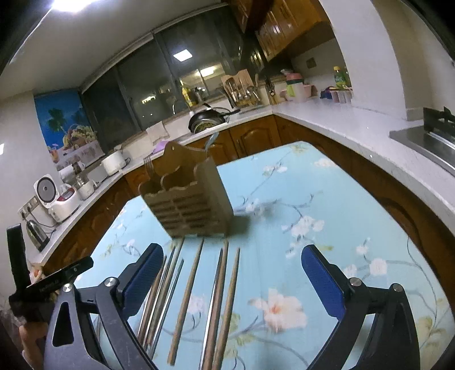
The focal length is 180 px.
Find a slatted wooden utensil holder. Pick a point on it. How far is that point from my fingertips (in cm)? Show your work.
Where the fingertips would meet: pixel (232, 243), depth: about 12.9 cm
Slatted wooden utensil holder: pixel (187, 197), depth: about 28.3 cm
Ahead = object depth - fingertip depth = 28.3 - 12.9 = 15.4 cm
Right of the fingertips: about -7.3 cm
Down from the fingertips: about -3.4 cm
Total distance = sqrt(ahead^2 + right^2 + down^2) = sqrt(15.4^2 + (-7.3)^2 + (-3.4)^2) = 17.4 cm
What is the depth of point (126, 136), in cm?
190.3
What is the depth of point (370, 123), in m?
0.383
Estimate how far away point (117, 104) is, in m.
1.699
